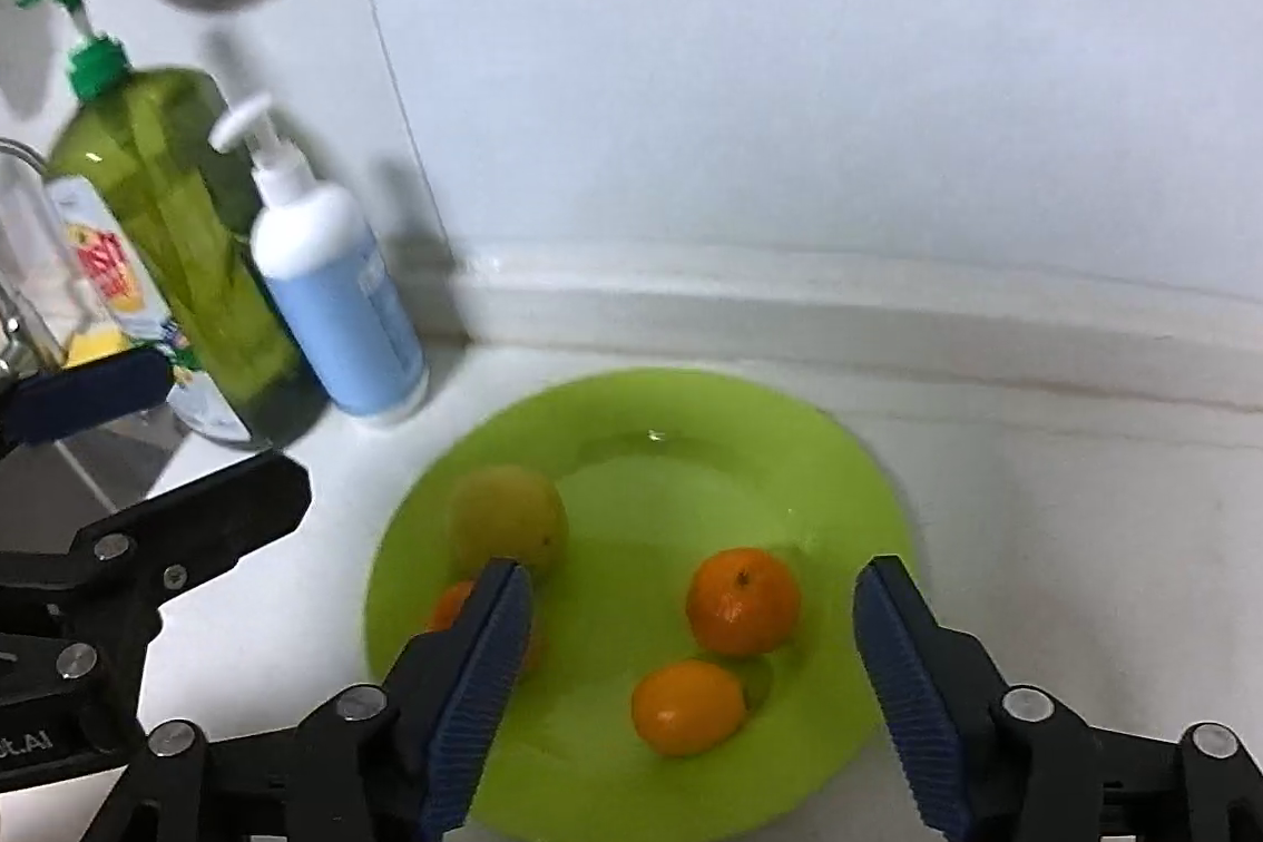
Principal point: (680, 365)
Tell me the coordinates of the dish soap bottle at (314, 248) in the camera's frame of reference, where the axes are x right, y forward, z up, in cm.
(-17.0, 27.2, 6.1)

